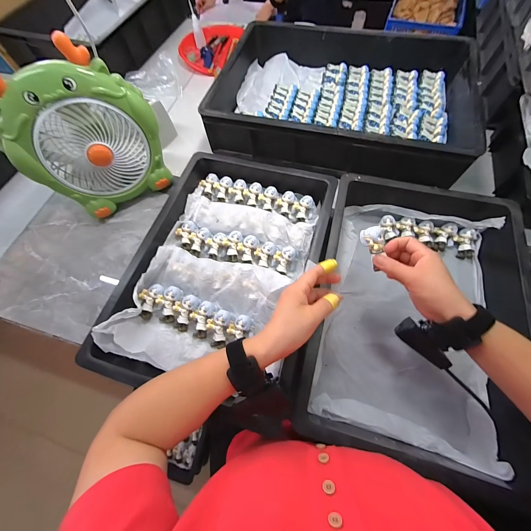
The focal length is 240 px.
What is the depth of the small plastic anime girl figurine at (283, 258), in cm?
44.9
